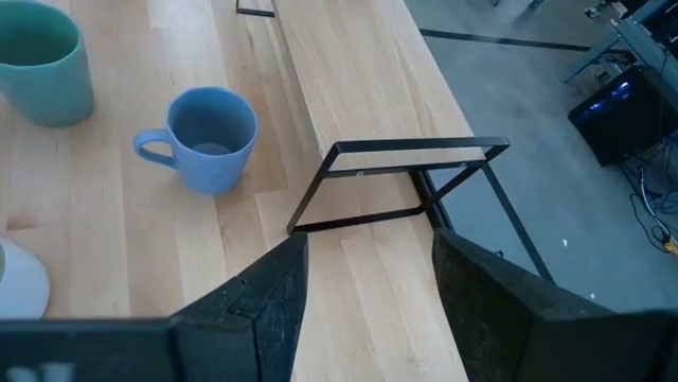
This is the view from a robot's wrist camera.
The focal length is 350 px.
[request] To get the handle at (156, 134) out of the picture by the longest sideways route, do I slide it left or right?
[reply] right
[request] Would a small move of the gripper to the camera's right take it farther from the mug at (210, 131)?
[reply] yes
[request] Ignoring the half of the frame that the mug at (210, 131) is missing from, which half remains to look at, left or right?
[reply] left
